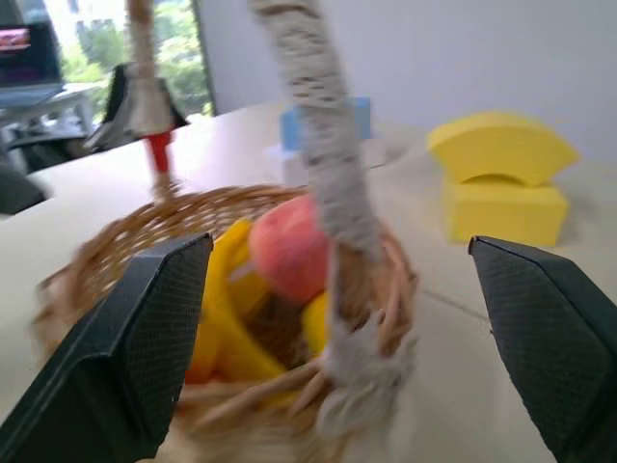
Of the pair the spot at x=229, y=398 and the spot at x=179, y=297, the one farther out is the spot at x=229, y=398.
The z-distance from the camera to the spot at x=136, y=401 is 6 centimetres.
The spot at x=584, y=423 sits 6 centimetres from the camera.
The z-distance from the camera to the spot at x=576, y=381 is 6 centimetres.
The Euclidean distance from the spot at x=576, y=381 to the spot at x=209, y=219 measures 25 centimetres.
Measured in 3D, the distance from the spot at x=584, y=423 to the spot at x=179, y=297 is 8 centimetres.
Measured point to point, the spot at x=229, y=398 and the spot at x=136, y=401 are 7 centimetres apart.
